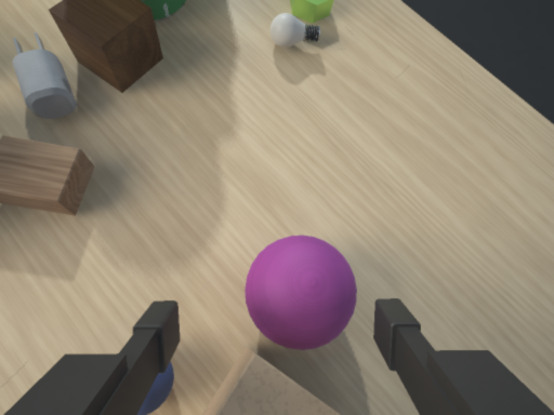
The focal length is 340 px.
Laterally, the charger at (43, 82) lies away from the gripper tips by 0.14 m to the left.
In the photo, the block at (42, 175) is found to the left of the gripper.
Relative to the gripper, the block at (110, 38) is on the left.
In its own frame, the gripper should go toward the ball at (301, 292) by 0.01 m to the right and 0.01 m up.
The gripper's vertical error to the bulb at (292, 30), expressed in its own frame, is 0.15 m up.
To line up with the bulb at (292, 30), the gripper must shift right.
